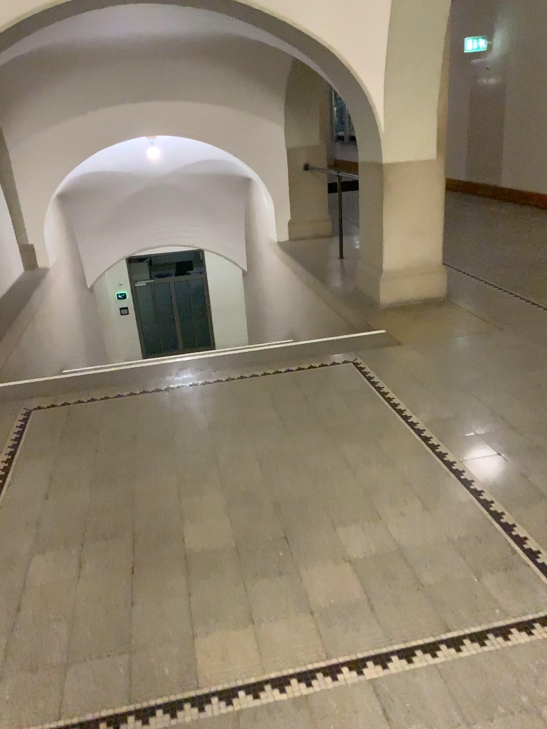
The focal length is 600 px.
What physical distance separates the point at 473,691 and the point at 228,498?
4.18 ft

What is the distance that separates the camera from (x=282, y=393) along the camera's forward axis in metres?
3.65

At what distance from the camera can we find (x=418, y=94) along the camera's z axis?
455 cm

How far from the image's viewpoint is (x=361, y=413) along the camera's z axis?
10.9 feet

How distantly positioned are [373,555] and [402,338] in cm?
229

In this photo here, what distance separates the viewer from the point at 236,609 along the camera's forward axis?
2.05 m

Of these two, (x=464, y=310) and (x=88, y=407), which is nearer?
(x=88, y=407)

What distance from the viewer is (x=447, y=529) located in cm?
235

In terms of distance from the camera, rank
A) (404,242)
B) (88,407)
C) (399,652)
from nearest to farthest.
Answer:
(399,652)
(88,407)
(404,242)

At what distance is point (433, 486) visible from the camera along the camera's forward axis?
8.59ft

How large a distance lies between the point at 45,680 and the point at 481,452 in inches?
79.3

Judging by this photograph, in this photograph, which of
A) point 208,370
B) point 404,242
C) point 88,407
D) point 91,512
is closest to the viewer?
point 91,512

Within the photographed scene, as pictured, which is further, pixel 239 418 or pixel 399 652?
pixel 239 418

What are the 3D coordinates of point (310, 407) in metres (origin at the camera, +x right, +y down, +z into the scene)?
(0.22, 0.29, 3.45)

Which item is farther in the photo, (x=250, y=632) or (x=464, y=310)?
(x=464, y=310)

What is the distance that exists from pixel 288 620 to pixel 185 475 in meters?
1.04

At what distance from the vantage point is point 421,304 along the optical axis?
4.98 meters

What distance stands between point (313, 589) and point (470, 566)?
1.87 ft

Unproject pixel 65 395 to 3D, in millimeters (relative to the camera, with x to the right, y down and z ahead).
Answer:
(-1313, 250, 3836)

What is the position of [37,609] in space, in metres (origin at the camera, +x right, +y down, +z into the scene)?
(-0.83, 0.89, 2.12)

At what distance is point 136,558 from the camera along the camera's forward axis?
7.64 ft

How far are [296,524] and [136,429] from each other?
1265mm

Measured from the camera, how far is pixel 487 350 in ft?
13.1
